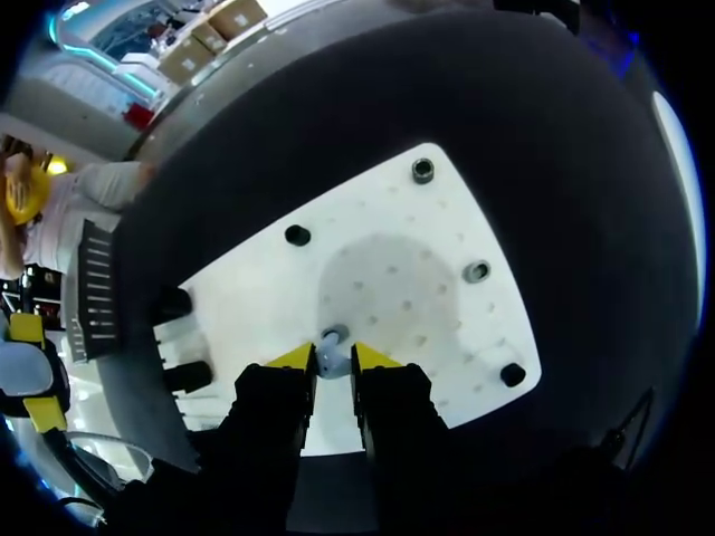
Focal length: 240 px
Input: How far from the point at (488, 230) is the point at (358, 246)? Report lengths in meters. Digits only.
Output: 0.071
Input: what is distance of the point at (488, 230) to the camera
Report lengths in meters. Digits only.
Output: 0.106
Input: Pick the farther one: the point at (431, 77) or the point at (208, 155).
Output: point at (208, 155)
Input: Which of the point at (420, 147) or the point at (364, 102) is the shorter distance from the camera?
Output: point at (420, 147)
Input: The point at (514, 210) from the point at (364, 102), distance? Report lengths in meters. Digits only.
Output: 0.127
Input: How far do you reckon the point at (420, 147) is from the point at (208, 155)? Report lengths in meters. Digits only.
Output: 0.201
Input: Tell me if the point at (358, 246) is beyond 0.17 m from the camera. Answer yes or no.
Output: No.
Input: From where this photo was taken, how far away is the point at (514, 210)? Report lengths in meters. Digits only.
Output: 0.107
